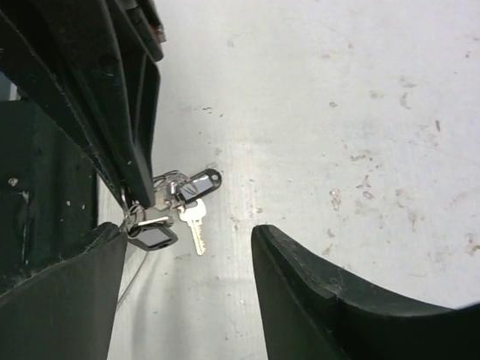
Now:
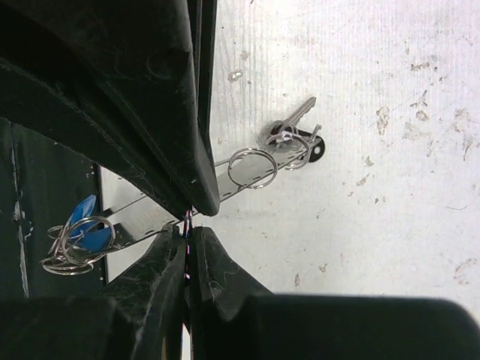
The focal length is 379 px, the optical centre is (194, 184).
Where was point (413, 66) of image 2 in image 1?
[352, 157]
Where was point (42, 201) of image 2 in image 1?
hidden
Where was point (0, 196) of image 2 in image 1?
[7, 265]
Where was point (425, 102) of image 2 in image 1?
[368, 184]
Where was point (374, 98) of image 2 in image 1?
[325, 182]
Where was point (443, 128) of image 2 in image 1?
[389, 205]
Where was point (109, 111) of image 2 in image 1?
moved
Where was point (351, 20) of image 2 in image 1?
[297, 126]
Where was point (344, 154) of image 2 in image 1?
[307, 228]
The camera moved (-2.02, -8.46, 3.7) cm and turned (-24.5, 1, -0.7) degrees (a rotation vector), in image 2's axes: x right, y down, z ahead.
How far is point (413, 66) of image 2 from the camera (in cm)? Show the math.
Match in image 1: (352, 157)
Lens distortion: small
Corrected for the turn = (352, 157) rotated by (24.5, -1, 0.7) degrees = (366, -19)
Disparity in y = -19 − 66 = -85 px
Pixels from centre = -19 − 184 = -203 px
Depth = (focal length × move down − pixels from centre × move ahead) / disparity = (379 × (-8.46) − (-203) × 3.7) / (-85) = (-3206.34 − (-751.1)) / (-85) = -2455.24 / (-85) = 28.9 cm
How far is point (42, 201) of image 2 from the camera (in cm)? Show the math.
Match in image 1: hidden, so can't triangulate
Depth by eye ≈ 29.9 cm
